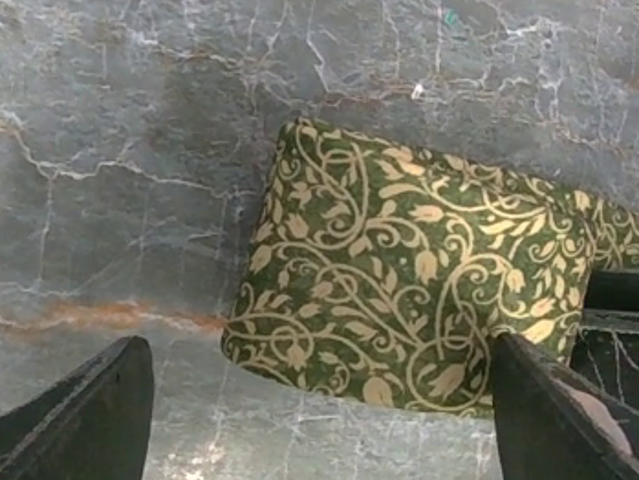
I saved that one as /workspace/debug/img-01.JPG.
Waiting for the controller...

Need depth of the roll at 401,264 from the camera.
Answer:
Roughly 15.0 centimeters.
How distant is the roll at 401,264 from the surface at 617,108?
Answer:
Roughly 8.8 centimeters.
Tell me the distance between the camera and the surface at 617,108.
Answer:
Roughly 20.1 centimeters.
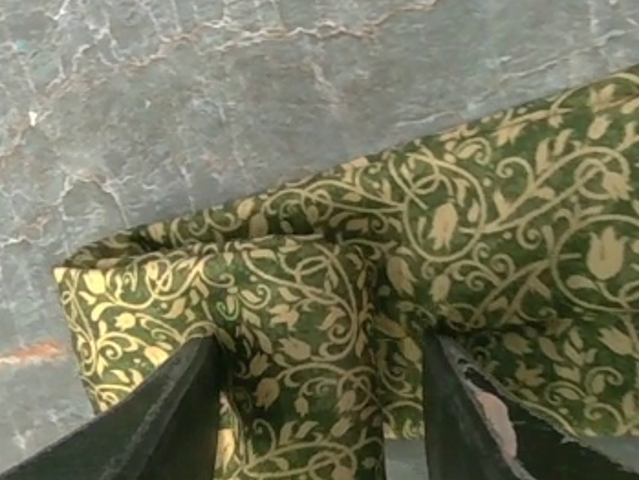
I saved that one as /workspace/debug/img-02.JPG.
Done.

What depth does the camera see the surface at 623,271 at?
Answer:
Roughly 11.9 centimeters.
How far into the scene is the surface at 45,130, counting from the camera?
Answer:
Roughly 20.8 centimeters.
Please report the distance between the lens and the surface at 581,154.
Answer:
Roughly 11.9 centimeters.
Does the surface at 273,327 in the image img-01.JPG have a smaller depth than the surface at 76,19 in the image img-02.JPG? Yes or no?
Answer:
Yes.
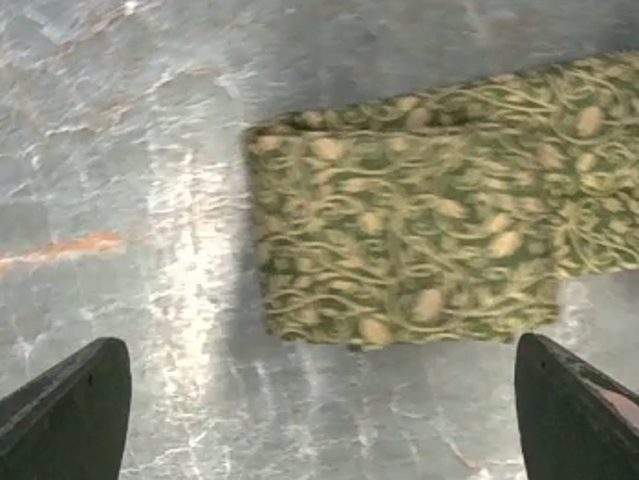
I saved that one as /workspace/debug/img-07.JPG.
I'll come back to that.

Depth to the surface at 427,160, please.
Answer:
Roughly 16.8 centimeters.
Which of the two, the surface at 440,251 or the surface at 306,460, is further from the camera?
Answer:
The surface at 306,460.
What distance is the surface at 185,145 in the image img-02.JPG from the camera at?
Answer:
Roughly 18.1 centimeters.
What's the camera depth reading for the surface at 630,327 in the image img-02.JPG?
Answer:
Roughly 12.6 centimeters.
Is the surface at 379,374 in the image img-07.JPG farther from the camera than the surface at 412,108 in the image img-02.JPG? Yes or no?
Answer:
Yes.
